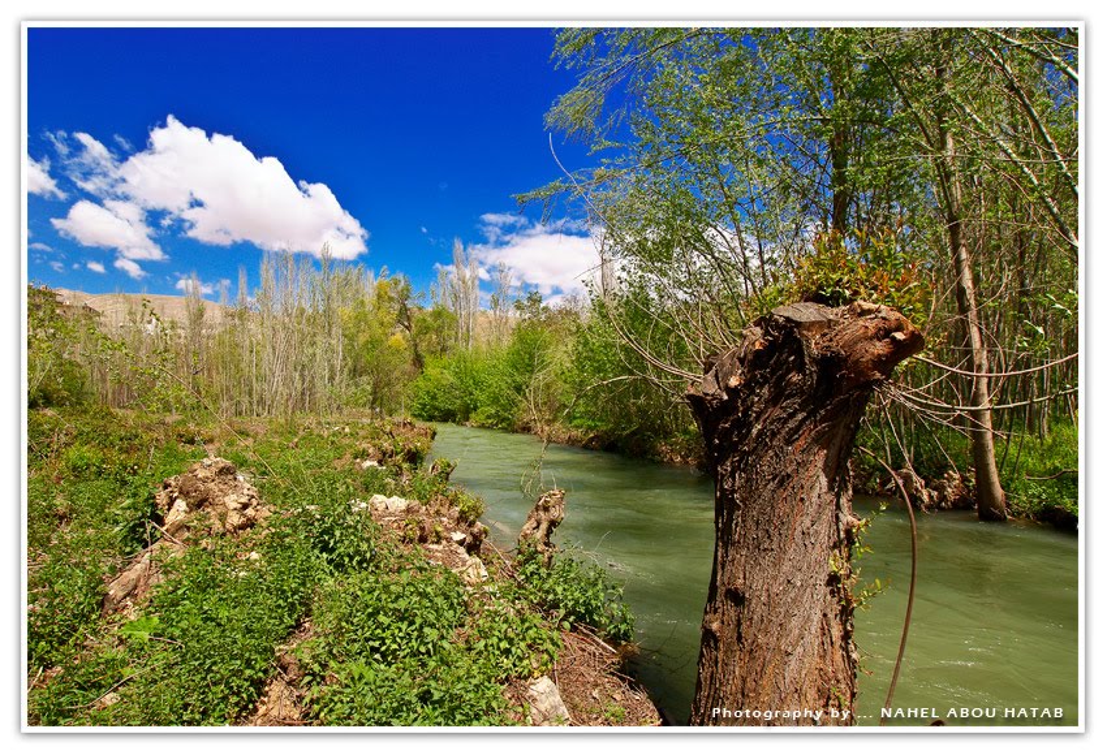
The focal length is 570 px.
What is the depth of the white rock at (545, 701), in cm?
297.9
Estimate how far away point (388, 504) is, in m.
5.199
